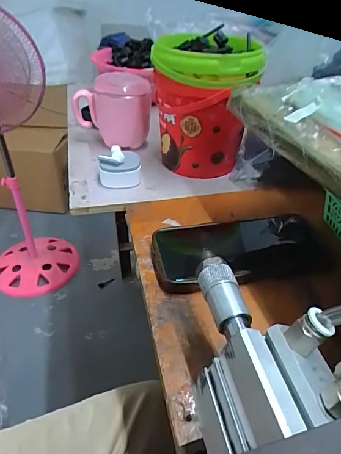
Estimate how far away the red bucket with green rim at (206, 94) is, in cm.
46.3
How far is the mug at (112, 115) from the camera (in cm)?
52.5
